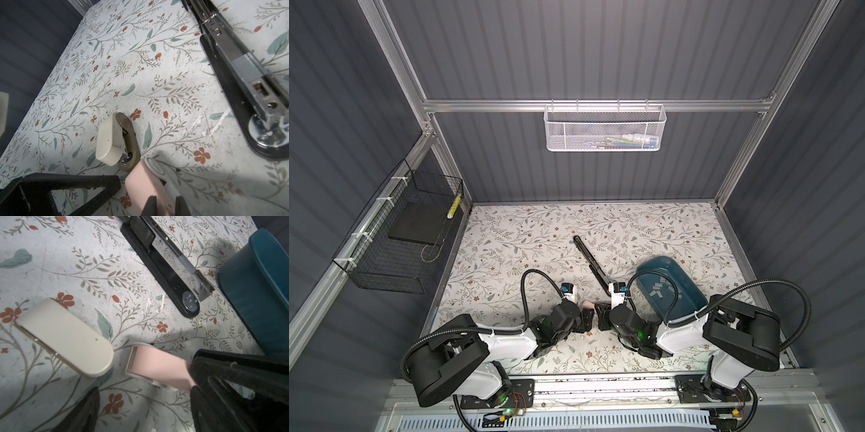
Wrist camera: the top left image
the pink stapler located at (146, 181) lateral displacement ... left by 1.4cm
axial distance tip to the pink stapler located at (146, 181) ... 1.8cm
